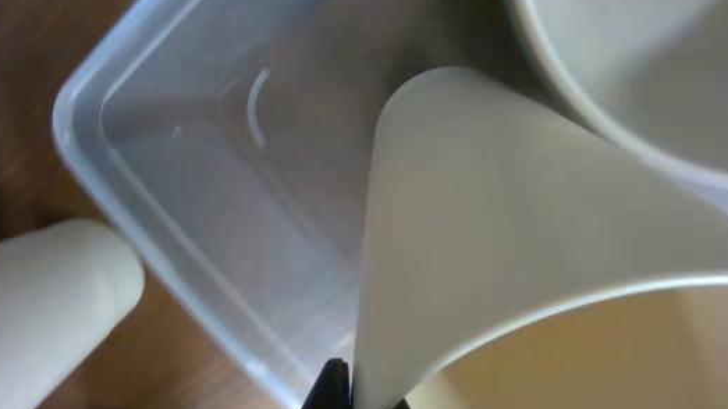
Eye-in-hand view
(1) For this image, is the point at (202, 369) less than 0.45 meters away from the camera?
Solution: Yes
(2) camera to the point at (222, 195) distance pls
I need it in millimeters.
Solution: About 259 millimeters.
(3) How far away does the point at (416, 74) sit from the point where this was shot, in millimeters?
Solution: Roughly 227 millimeters from the viewpoint.
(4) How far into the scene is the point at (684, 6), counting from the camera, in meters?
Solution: The camera is 0.184 meters from the point at (684, 6).
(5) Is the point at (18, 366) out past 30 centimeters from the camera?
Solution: No
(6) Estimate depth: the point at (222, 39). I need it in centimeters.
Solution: Its depth is about 23.5 centimeters.
